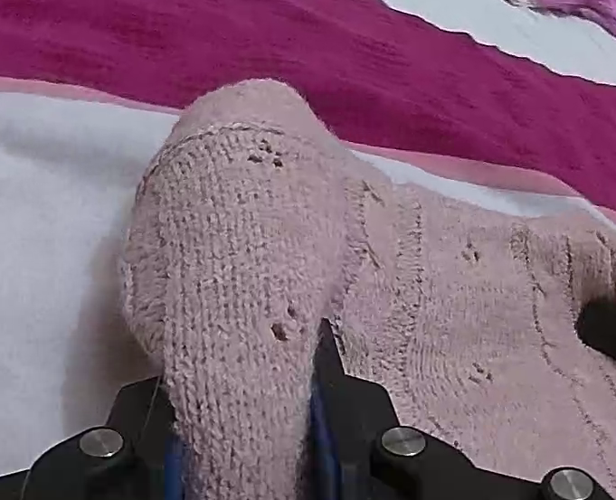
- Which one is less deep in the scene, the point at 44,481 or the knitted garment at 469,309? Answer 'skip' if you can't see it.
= point at 44,481
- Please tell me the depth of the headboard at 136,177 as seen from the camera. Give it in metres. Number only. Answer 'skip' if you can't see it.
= skip
